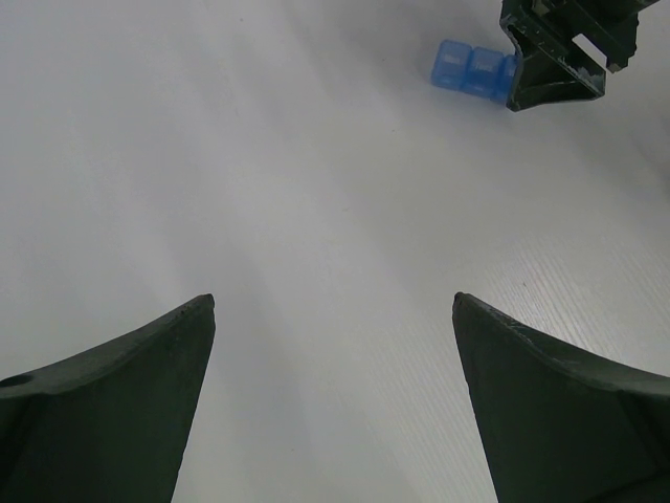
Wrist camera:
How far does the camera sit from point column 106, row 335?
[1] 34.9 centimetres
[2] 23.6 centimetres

[1] 34.9 centimetres

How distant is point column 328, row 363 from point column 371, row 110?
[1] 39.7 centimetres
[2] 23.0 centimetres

[2] 23.0 centimetres

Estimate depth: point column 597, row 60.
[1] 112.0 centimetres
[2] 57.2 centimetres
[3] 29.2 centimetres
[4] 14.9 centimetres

[3] 29.2 centimetres

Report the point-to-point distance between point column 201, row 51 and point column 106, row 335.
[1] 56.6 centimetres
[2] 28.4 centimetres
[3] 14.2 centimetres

[2] 28.4 centimetres

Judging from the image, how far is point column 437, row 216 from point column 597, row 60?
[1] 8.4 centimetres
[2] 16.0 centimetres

[2] 16.0 centimetres

